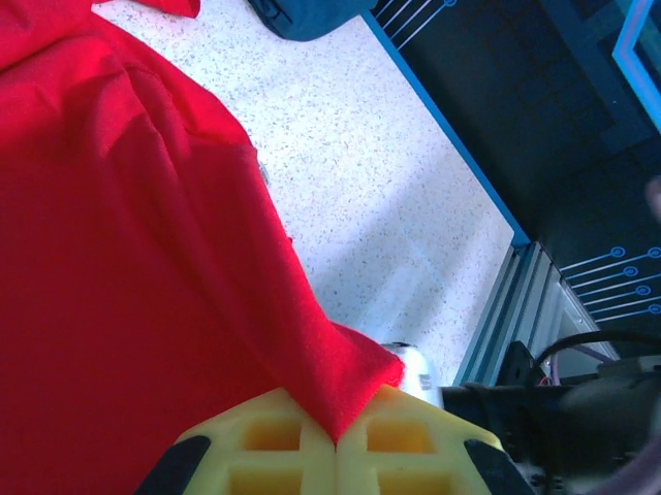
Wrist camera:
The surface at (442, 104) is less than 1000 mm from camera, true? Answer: yes
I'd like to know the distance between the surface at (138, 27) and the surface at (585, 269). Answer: roughly 654 mm
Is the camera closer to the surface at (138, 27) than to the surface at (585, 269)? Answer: yes
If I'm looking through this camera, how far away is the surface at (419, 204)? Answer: That's 468 mm.
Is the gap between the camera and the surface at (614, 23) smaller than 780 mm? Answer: yes
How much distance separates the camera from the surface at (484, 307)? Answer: 489 mm from the camera.
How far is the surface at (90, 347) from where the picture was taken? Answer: It's roughly 209 mm from the lens.
